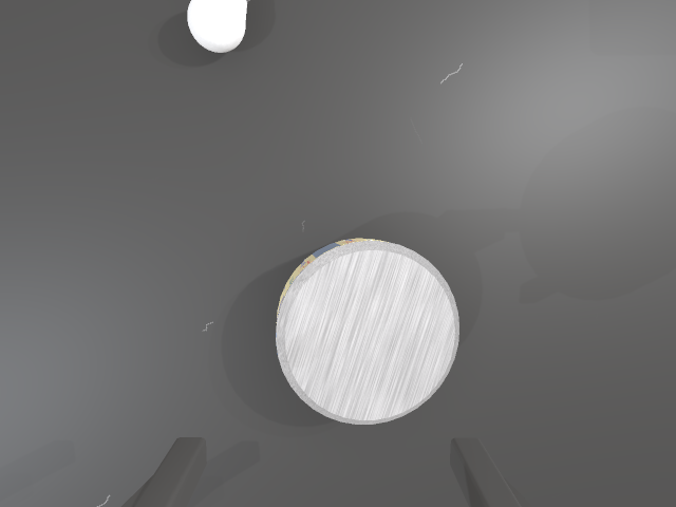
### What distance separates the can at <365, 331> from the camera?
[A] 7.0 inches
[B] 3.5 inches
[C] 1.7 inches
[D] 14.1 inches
A

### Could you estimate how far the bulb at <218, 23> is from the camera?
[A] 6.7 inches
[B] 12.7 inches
A

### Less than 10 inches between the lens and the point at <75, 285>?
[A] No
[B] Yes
B

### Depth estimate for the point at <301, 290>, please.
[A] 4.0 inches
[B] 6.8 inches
B

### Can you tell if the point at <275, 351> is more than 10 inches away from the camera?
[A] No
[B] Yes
A

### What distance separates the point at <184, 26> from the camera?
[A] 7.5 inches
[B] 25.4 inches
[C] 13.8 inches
A

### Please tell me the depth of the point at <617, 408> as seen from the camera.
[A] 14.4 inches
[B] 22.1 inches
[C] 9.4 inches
C

